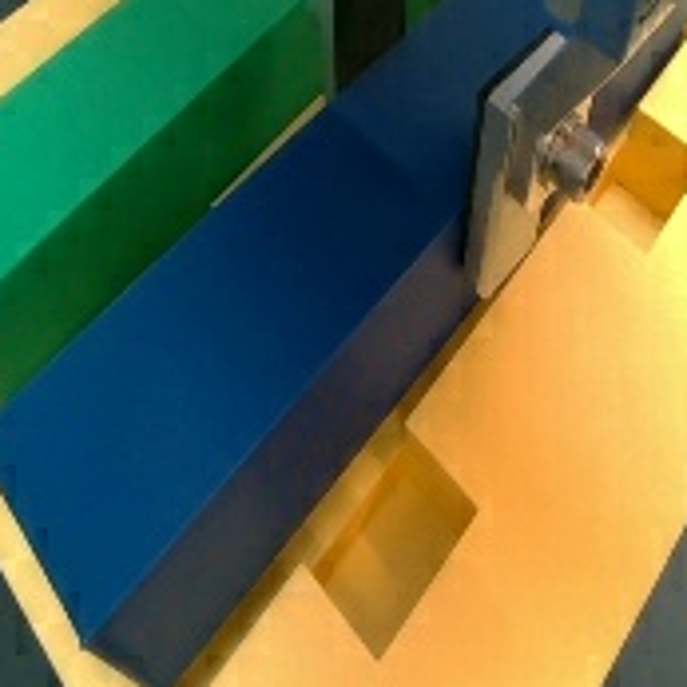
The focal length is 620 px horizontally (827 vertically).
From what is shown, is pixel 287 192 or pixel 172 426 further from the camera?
pixel 287 192

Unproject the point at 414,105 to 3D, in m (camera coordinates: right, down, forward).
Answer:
(0.016, -0.040, 0.135)

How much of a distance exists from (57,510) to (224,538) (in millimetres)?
27

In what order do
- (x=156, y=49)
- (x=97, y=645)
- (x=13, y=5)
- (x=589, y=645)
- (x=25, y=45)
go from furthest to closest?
(x=13, y=5)
(x=25, y=45)
(x=156, y=49)
(x=589, y=645)
(x=97, y=645)

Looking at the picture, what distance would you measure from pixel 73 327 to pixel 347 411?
79 millimetres

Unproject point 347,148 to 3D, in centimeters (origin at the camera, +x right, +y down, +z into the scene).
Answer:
(0.1, -3.1, 13.1)

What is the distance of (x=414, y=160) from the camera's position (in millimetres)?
129

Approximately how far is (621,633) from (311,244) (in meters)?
0.09

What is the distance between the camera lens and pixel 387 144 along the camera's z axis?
0.13 metres

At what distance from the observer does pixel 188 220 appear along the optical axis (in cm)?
17.3

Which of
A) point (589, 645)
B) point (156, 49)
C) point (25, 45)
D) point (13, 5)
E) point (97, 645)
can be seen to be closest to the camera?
point (97, 645)

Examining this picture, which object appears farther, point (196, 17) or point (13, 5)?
point (13, 5)

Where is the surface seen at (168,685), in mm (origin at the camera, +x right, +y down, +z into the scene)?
(-33, 49, 123)

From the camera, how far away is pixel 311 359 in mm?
110

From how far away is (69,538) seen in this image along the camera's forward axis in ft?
0.33

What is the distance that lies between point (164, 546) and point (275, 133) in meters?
0.11

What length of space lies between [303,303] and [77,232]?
0.07m

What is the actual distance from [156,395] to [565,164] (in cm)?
7.6

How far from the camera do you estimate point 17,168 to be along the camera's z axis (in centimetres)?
14.9

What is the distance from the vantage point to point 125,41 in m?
0.16

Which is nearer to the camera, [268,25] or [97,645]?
[97,645]

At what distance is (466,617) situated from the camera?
0.426ft

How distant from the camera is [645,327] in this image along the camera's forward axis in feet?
0.49
